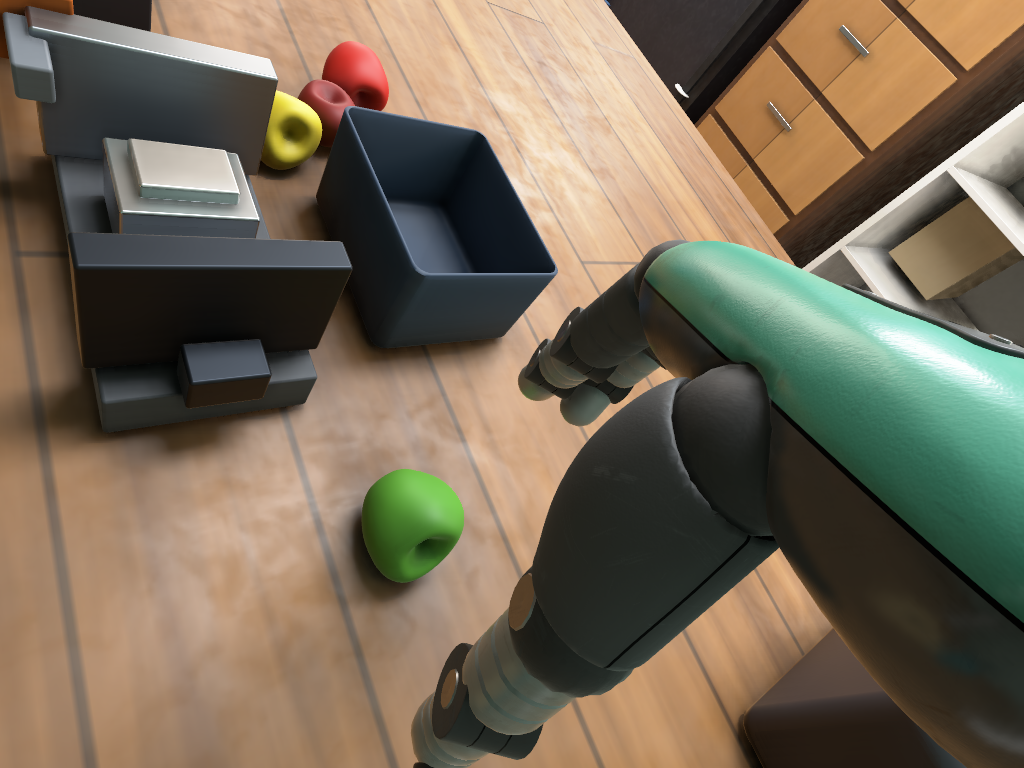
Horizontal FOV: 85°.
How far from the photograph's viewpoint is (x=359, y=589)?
1.083 feet

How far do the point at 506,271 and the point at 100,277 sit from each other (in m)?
0.307

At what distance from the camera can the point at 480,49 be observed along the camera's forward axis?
2.549 feet

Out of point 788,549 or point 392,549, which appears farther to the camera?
point 392,549

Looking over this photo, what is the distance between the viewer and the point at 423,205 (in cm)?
53.5

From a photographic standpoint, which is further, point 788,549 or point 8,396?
point 8,396

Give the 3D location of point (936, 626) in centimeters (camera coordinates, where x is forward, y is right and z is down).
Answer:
(6.1, 4.6, 2.7)

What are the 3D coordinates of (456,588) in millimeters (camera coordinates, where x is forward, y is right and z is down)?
(360, -36, 131)

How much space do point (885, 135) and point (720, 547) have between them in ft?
8.321

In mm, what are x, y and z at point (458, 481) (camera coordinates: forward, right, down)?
(402, -38, 70)

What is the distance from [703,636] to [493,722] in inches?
14.37

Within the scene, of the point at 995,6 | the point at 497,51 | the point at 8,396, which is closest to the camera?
the point at 8,396

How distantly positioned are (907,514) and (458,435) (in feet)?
1.211

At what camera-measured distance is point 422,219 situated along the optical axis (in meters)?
0.525

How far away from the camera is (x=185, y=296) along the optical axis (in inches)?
10.51

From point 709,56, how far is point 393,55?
7.899ft

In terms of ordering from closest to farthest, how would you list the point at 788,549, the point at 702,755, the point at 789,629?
1. the point at 788,549
2. the point at 702,755
3. the point at 789,629

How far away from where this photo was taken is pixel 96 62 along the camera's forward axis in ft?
0.987

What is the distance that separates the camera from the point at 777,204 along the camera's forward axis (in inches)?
93.51

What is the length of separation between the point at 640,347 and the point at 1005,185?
3.112 m

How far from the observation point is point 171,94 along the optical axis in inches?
13.05

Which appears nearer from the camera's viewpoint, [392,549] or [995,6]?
[392,549]

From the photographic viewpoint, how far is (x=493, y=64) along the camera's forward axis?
30.45 inches
